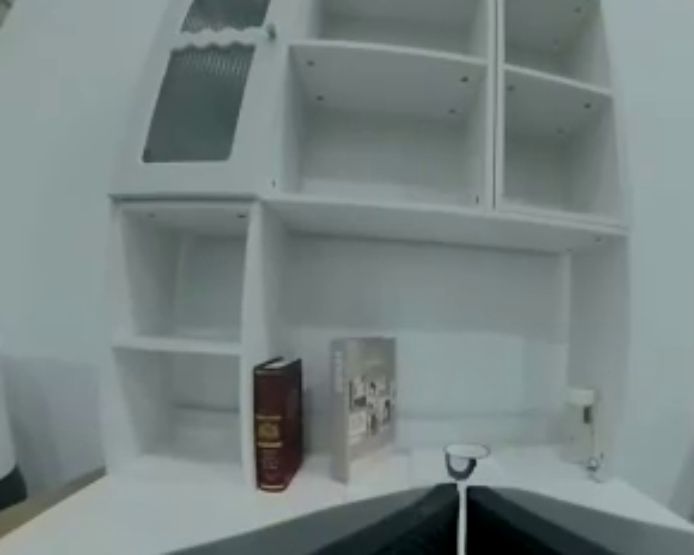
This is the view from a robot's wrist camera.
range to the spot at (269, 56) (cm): 66.0
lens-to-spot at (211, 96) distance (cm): 66.5
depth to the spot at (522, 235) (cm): 69.0
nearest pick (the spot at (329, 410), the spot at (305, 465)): spot at (305, 465)
